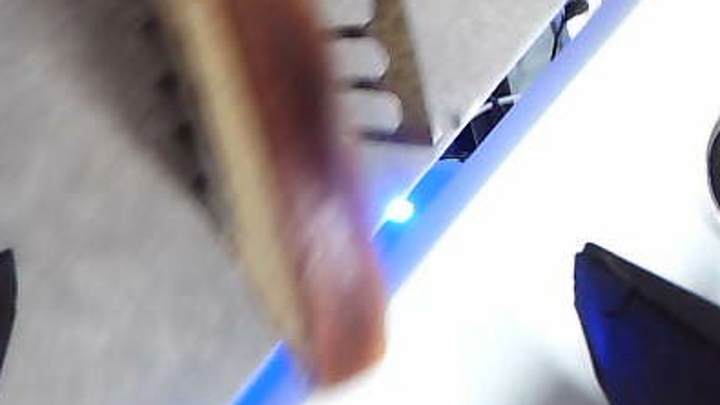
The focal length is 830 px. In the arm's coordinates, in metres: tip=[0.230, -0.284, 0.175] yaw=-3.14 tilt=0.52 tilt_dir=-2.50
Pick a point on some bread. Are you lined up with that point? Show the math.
Bread: pixel (267, 161)
Going straight down, the gripper lands at: (92, 173)
Error right in the picture ≈ 0.018 m
Error up in the picture ≈ 0.015 m
Picture right, in the arm's axes = (cos(yaw), sin(yaw)) = (cos(-3.14), sin(-3.14)) = (-1.000, -0.002)
Picture up, in the arm's axes = (-sin(yaw), cos(yaw)) = (0.002, -1.000)
Move = error right × picture right + error up × picture up = 0.018 × (-1.000, -0.002) + 0.015 × (0.002, -1.000) = (-0.018, -0.015) m
Goal = tip + move = (0.230, -0.284) + (-0.018, -0.015) = (0.212, -0.299) m
Length of the move = √((-0.018)² + (-0.015)²) = 0.023 m
Lined up (within 0.02 m)? 0.023 ≥ 0.02, so no
